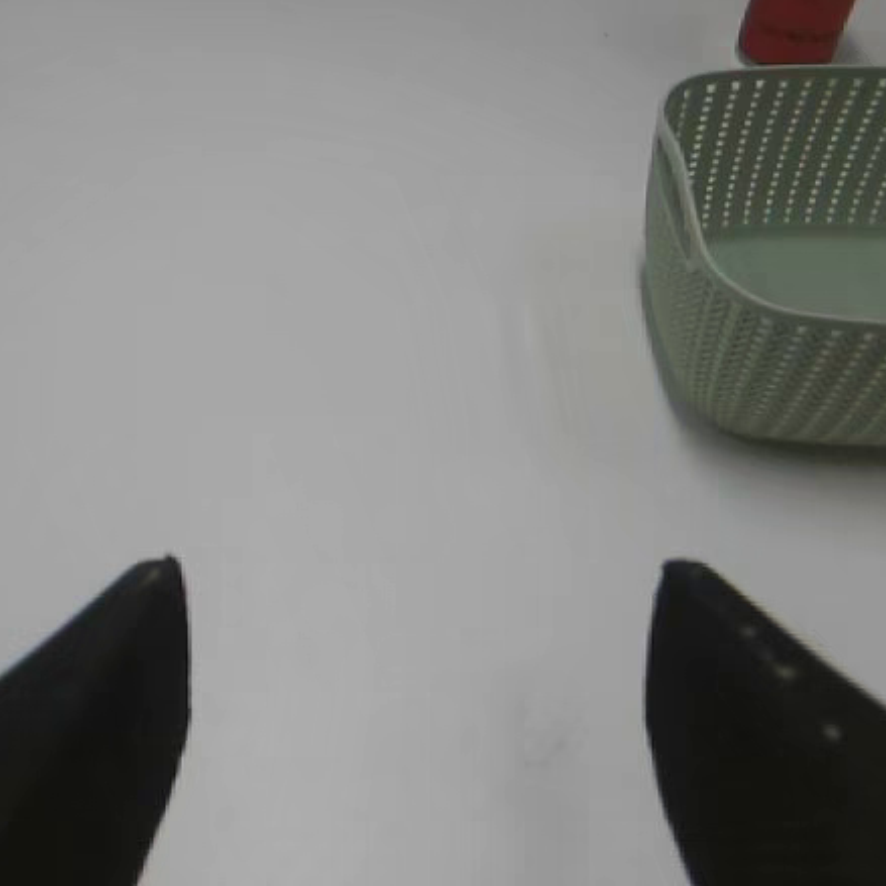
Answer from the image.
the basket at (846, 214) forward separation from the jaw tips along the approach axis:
37.6 centimetres
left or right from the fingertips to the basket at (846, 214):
right
